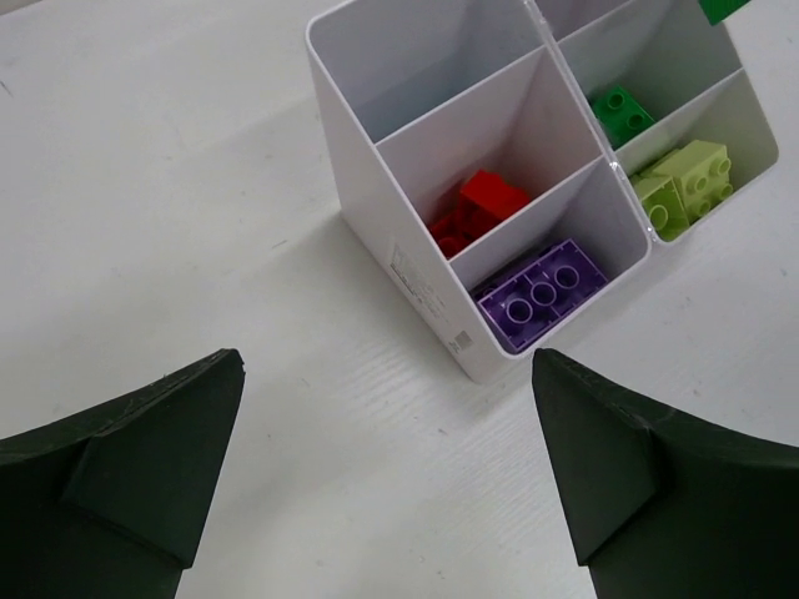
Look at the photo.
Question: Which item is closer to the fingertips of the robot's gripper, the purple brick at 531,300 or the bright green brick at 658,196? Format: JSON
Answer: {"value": "purple brick"}

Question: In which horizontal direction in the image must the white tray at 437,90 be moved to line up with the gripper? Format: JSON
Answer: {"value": "left"}

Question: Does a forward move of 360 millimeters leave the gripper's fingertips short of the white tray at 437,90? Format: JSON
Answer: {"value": false}

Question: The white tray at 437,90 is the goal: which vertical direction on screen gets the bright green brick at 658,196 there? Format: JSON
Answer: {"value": "up"}

